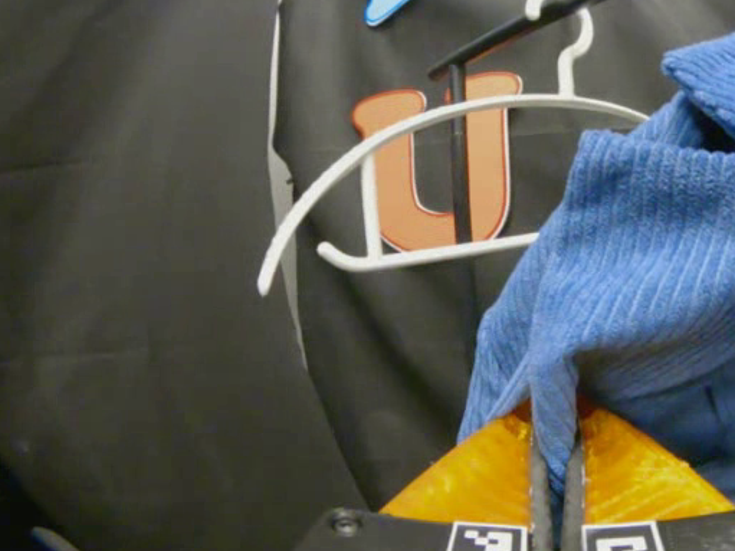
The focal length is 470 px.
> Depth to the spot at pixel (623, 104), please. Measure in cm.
~45.8 cm
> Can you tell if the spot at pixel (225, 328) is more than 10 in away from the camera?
yep
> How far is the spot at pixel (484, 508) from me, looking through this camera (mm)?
~87 mm
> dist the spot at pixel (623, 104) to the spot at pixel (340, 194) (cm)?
~47.4 cm
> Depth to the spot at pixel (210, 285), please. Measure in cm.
~75.2 cm
